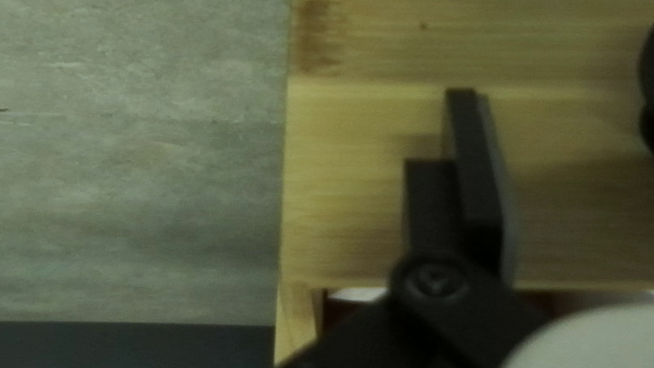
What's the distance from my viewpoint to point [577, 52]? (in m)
0.179 metres
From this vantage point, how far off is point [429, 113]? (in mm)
175 millimetres
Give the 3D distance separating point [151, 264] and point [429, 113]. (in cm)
28.9 centimetres
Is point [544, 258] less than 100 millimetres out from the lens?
no
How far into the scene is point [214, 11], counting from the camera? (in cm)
21.7 centimetres
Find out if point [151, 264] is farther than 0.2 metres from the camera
yes
